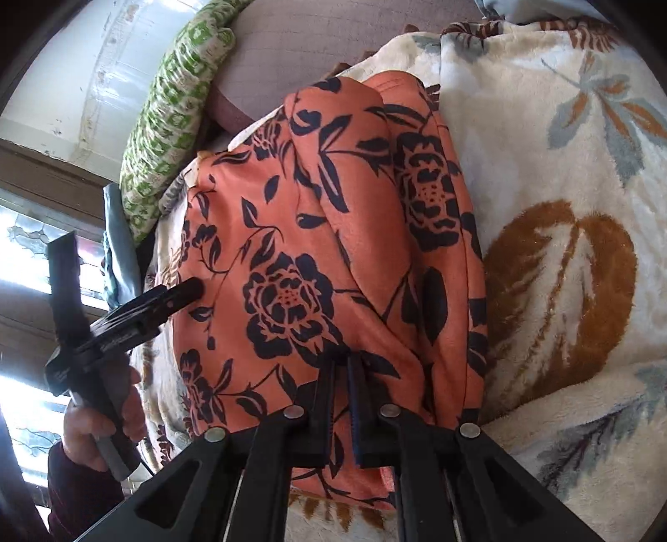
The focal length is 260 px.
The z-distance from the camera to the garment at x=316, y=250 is 13 cm.
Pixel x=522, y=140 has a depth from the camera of 12 cm.
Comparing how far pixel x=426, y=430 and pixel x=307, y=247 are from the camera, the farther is pixel x=307, y=247.
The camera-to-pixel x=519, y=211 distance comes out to 12 cm.
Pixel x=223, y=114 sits 38 cm from the camera.
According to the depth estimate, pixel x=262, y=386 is 14 cm from the camera.
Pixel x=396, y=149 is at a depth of 12 cm.
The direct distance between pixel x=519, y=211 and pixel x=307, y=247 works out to 13 cm.
